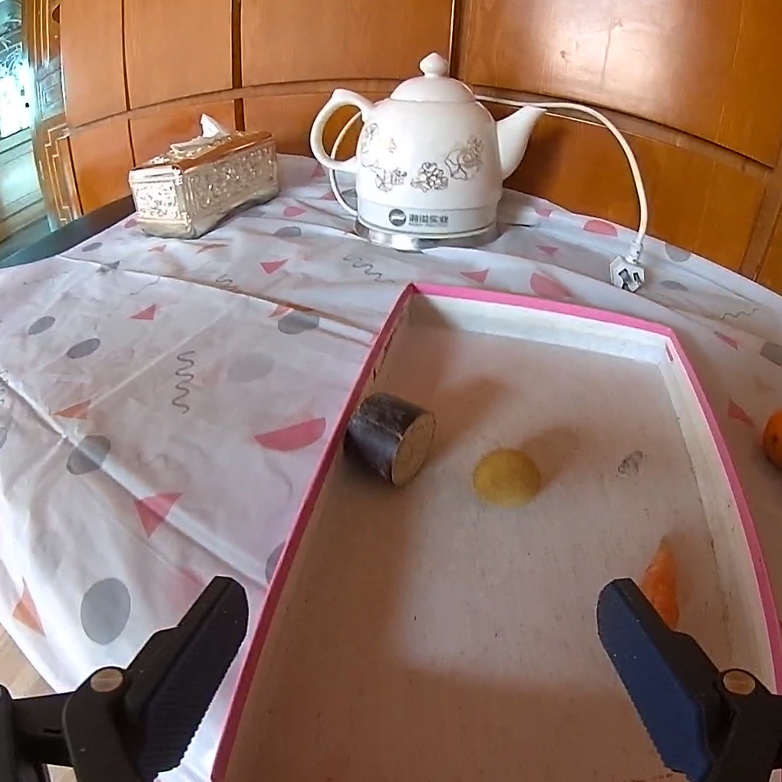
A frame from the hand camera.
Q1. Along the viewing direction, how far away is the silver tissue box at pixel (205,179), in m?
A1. 0.439 m.

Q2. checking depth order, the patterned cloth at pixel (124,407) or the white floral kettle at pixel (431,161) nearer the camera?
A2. The patterned cloth.

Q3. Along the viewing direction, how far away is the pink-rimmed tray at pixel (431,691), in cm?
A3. 15.2 cm.

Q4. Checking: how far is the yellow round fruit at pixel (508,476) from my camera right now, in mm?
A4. 206 mm.

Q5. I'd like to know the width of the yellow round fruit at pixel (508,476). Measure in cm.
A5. 2.9 cm.

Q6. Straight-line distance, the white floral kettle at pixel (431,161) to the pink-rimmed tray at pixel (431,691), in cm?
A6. 40.5 cm.

